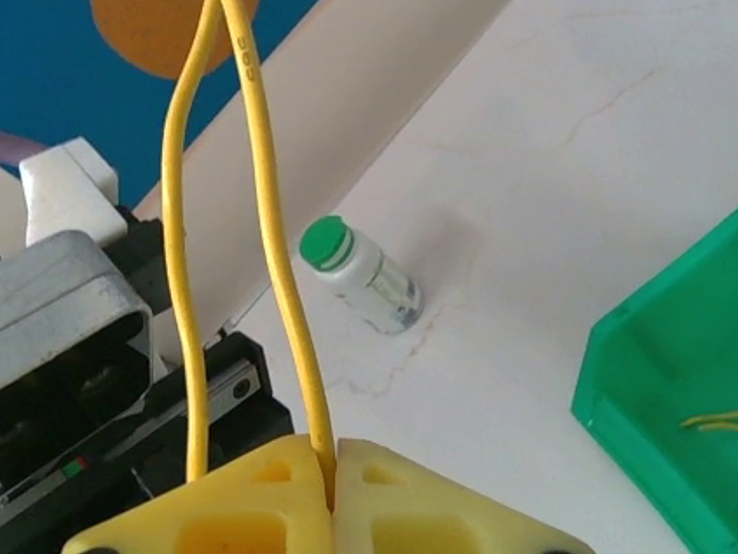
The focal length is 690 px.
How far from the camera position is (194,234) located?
27.46 inches

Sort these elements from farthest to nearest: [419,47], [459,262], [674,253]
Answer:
[419,47] → [459,262] → [674,253]

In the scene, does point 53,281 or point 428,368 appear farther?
point 428,368

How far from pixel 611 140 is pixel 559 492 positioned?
0.861 feet

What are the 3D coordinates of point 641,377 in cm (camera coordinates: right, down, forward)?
(14.9, 5.5, 39.2)

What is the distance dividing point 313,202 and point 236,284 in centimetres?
12.4

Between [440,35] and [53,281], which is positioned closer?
[53,281]

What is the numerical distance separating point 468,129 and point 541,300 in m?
0.205

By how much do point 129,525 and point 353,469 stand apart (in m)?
0.026

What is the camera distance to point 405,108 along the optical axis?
0.758 metres

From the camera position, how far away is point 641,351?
378 mm

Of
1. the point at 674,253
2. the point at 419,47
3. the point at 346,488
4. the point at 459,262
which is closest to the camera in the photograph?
the point at 346,488

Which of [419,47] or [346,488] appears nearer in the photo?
[346,488]

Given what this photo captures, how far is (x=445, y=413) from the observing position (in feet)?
1.599

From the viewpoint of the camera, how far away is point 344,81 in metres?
0.705

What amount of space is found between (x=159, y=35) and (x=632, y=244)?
431 millimetres

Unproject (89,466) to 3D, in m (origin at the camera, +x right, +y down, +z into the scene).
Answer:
(-0.066, 0.045, 0.160)

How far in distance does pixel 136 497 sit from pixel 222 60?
1.779ft

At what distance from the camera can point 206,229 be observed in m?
0.702

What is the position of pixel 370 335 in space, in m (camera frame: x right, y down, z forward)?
(0.001, 0.047, 0.565)

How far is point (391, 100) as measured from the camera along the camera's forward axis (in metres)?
0.743

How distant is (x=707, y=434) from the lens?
383 millimetres

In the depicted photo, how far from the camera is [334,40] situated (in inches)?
26.73
